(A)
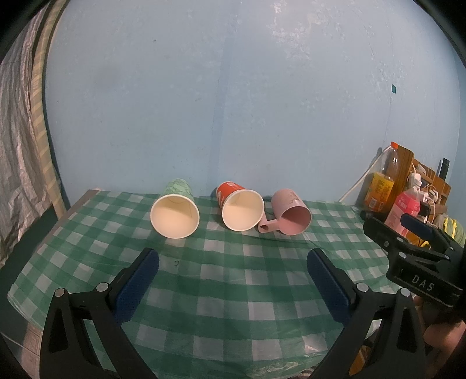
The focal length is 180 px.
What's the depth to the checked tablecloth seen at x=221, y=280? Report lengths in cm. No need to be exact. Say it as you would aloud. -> twenty-five centimetres
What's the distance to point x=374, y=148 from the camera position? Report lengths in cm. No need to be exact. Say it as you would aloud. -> forty-five centimetres
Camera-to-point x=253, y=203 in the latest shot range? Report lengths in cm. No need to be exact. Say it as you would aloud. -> thirty-six centimetres
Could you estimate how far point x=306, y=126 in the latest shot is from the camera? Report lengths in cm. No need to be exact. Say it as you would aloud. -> forty centimetres
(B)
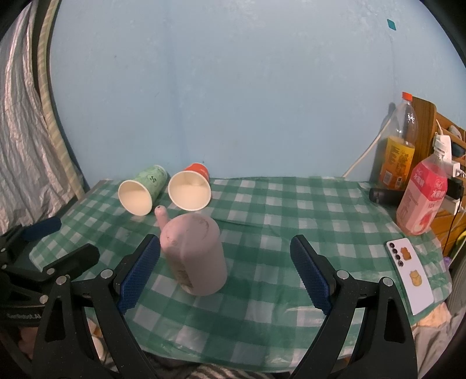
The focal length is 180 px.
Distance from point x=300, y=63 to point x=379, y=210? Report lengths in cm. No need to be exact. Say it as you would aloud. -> thirty-seven centimetres
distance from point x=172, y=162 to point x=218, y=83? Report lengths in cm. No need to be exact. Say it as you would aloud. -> twenty-four centimetres
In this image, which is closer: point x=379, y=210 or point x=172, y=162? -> point x=379, y=210
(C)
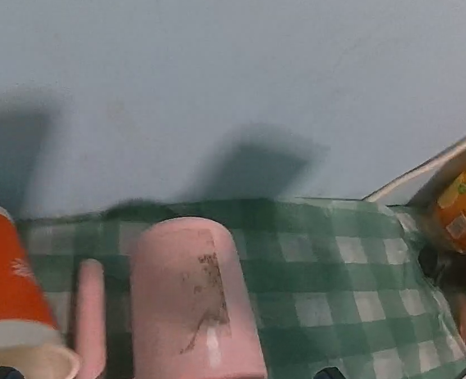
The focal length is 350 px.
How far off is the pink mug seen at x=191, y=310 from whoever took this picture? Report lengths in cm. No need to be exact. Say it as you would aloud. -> sixteen centimetres
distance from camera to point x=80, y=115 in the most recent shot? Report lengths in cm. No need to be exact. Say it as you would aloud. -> nineteen centimetres
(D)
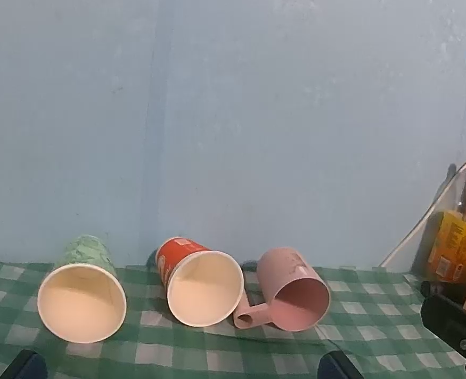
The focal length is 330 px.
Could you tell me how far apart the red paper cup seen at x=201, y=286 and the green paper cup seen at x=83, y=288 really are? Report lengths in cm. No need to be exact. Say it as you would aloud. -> fourteen centimetres
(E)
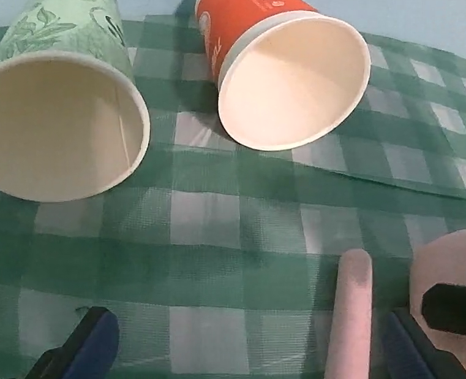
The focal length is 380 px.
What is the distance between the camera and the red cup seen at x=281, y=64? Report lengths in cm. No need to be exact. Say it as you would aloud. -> twenty-three centimetres
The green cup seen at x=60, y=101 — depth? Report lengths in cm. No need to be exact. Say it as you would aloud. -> eighteen centimetres
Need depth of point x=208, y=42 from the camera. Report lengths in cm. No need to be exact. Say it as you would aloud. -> twenty-one centimetres
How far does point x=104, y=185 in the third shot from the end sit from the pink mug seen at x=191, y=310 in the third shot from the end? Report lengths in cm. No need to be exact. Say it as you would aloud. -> thirteen centimetres
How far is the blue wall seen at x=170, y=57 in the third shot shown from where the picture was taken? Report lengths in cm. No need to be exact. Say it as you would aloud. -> eighteen centimetres
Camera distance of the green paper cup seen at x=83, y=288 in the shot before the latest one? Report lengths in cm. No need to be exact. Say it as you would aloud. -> thirty-one centimetres
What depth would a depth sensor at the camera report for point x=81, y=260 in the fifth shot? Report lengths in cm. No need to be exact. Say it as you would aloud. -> sixteen centimetres
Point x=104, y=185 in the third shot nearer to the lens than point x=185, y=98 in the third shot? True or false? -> false
